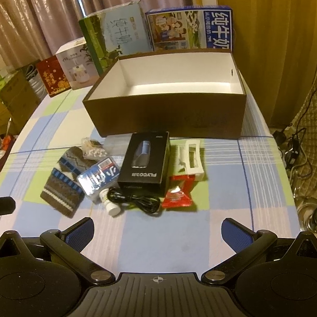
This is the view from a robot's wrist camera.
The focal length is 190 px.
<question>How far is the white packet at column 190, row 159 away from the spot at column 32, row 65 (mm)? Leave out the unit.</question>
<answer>1646</answer>
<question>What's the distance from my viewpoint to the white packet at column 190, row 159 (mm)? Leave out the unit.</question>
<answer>371</answer>
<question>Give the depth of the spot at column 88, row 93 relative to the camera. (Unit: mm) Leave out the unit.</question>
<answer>418</answer>
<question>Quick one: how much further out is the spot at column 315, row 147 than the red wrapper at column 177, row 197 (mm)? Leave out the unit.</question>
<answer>334</answer>
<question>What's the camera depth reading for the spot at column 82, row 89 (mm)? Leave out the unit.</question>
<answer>697</answer>
